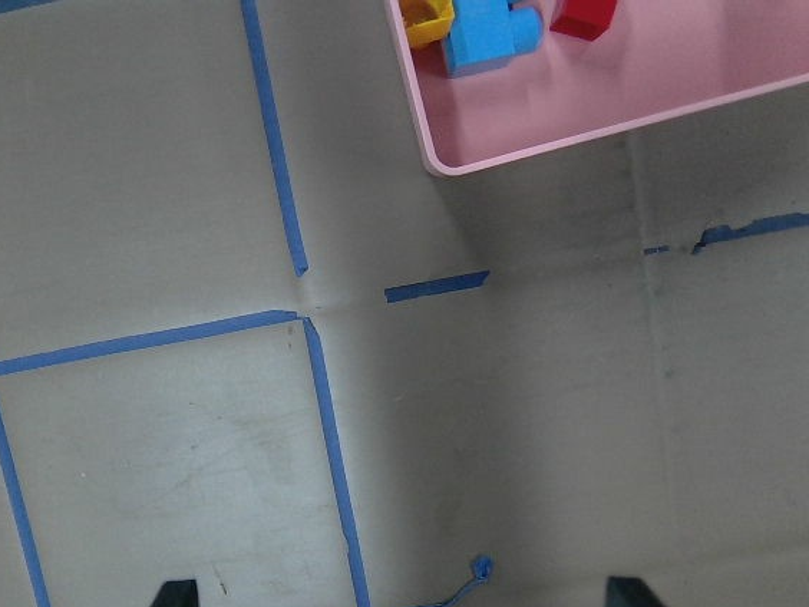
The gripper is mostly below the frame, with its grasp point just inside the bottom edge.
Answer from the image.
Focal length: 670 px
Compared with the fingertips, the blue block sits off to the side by 2.7 inches right.
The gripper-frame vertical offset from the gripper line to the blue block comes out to 8.7 inches up.
